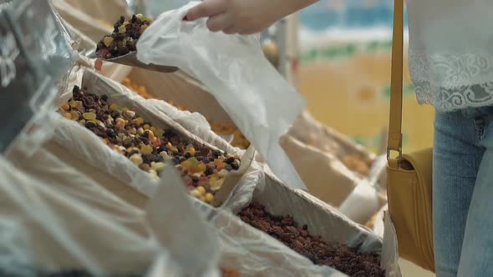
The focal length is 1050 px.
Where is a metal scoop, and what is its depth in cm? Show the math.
Pixel: (136, 62)
Edges: (90, 53), (177, 70)
Span in pixels = √((177 − 90)² + (70 − 53)²) = 89 px
Physical span ≈ 16.0 cm
Depth = focal length × physical span ÷ span in pixels = 1050 × 16.0 ÷ 89 = 188.8 cm
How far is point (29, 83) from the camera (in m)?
1.429
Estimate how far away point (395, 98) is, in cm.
190.1
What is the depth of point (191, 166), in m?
1.764
